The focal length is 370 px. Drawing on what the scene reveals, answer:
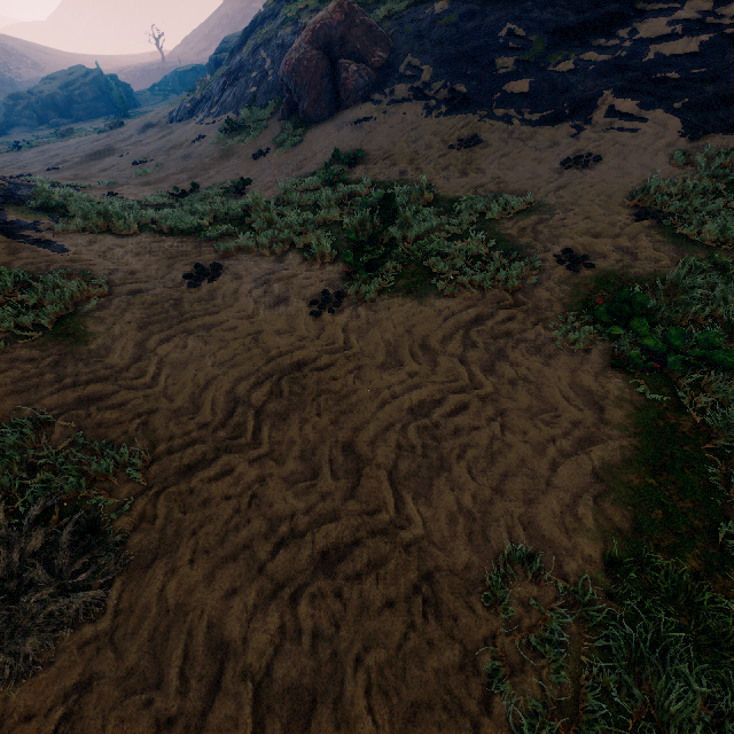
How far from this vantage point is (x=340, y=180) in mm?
8672

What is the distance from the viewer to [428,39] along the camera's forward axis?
11297 millimetres

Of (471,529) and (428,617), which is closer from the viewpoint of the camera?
(428,617)

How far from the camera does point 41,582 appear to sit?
2.25 metres

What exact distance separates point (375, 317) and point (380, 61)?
12.2 metres

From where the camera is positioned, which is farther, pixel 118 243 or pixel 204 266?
pixel 118 243

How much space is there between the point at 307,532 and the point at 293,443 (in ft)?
2.59

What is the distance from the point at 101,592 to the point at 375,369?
8.49 feet

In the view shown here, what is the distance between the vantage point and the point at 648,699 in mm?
1665

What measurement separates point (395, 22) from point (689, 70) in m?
10.1

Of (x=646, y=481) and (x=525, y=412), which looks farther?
(x=525, y=412)

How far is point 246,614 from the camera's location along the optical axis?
7.09 ft

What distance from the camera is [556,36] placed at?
8.94 metres

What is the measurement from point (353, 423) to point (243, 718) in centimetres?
189

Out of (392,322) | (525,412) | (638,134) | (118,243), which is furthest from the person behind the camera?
(638,134)

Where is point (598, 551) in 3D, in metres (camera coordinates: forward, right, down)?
(2.14, 1.35, 1.07)

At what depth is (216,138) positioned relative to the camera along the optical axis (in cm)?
1474

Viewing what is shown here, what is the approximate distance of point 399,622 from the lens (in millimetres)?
2004

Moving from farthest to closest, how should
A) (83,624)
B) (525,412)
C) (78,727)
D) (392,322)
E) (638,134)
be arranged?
(638,134) → (392,322) → (525,412) → (83,624) → (78,727)

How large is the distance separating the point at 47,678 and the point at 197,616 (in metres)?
0.83

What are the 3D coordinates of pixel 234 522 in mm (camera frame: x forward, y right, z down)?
(2604, -940, 1102)

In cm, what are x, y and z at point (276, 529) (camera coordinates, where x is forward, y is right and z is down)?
(253, -62, 112)

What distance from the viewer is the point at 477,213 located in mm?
6043
